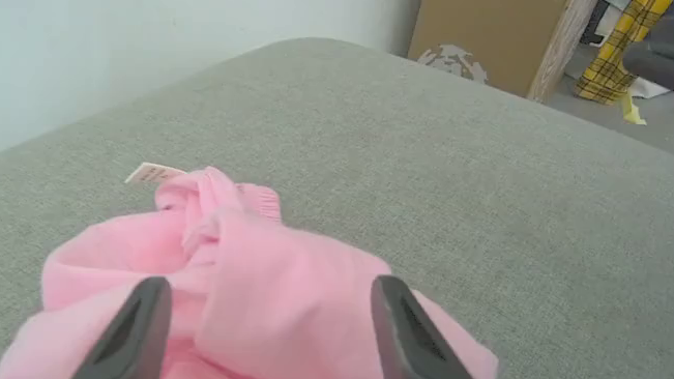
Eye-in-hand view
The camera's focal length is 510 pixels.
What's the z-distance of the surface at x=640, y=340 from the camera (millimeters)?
About 274 mm from the camera.
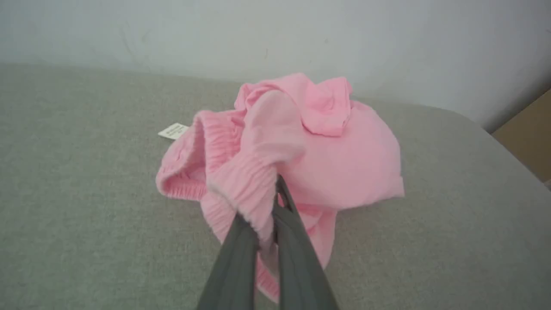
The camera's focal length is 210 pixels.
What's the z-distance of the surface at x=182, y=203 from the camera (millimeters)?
About 165 mm from the camera.
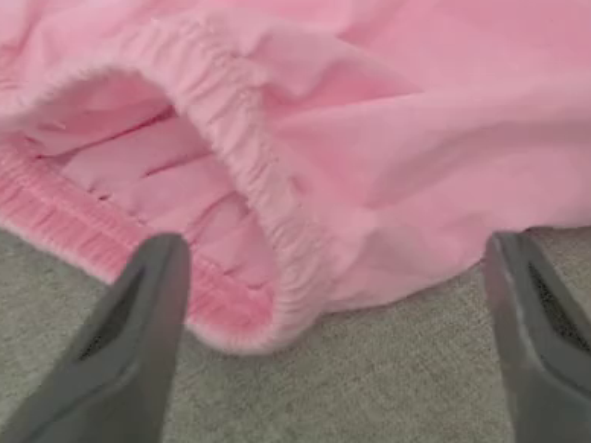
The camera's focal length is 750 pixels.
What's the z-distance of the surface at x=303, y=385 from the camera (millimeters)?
About 163 mm from the camera.
